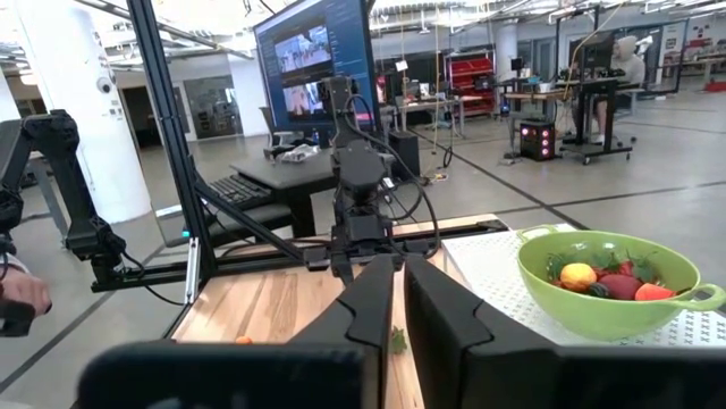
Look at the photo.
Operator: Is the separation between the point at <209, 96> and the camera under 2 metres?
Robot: No
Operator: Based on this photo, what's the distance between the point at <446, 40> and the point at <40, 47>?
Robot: 4.76 metres
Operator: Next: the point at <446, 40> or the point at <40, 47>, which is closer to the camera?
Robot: The point at <40, 47>
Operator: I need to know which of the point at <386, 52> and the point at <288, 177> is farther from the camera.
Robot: The point at <386, 52>
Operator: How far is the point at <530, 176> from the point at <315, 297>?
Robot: 3.93 metres
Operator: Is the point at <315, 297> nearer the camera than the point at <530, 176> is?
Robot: Yes
